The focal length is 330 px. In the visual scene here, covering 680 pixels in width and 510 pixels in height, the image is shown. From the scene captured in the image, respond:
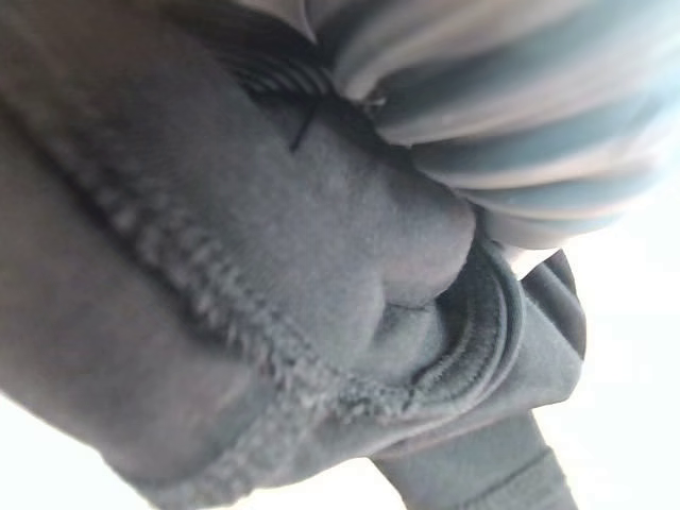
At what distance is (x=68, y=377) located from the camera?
63mm

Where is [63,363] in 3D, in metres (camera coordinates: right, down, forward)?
(-0.053, 0.017, 0.062)

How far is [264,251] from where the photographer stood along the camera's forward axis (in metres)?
0.074

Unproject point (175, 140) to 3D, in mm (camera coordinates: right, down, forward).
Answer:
(-35, -27, 68)

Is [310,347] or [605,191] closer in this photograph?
[605,191]

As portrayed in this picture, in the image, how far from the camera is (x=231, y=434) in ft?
0.257

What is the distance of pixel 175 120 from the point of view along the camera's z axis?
0.225 feet

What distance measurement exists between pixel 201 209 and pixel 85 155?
0.021 meters

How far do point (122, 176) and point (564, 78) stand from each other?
0.240 feet

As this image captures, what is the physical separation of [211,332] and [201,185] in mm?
31

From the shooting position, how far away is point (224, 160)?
0.071m

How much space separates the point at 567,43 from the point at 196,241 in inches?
2.59

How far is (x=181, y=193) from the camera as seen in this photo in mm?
68

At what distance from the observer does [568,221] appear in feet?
0.217

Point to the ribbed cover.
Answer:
(499, 116)

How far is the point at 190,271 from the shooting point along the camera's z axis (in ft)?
0.218
